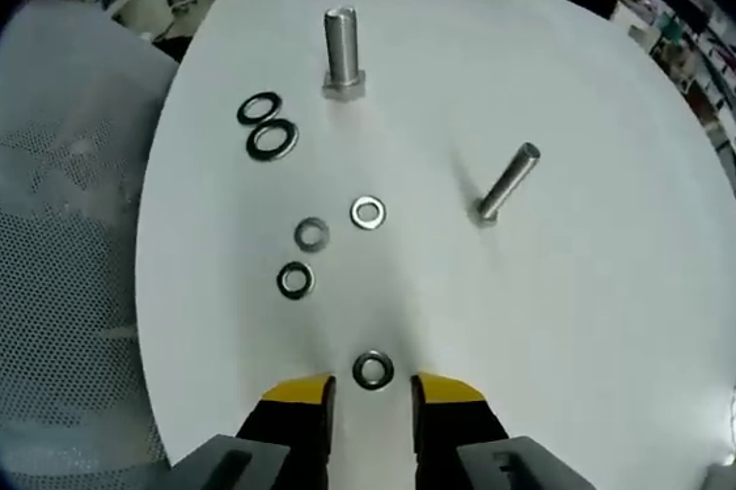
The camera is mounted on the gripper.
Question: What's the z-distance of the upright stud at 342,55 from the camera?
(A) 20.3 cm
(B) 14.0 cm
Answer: (B)

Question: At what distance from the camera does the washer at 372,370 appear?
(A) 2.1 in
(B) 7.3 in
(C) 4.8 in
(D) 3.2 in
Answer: (C)

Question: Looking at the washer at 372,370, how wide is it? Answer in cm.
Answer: 1.9 cm

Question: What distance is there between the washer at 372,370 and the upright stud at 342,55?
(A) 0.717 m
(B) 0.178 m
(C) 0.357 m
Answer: (B)

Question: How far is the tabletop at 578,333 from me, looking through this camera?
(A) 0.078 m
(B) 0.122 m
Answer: (B)

